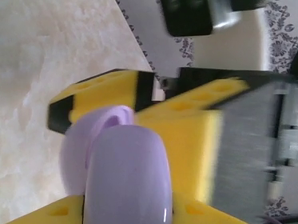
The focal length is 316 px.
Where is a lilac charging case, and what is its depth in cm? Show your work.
Pixel: (126, 200)
Edges: (84, 203), (171, 192)
Size in the image = sqrt((171 - 84)^2 + (203 - 192)^2) = 88 px
Actual size ≈ 1.9 cm
Distance from the camera = focal length * actual size / size in the image = 316 * 1.9 / 88 = 6.8 cm
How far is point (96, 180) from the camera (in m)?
0.069
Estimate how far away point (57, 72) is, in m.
0.349
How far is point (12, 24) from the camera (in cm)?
31.2
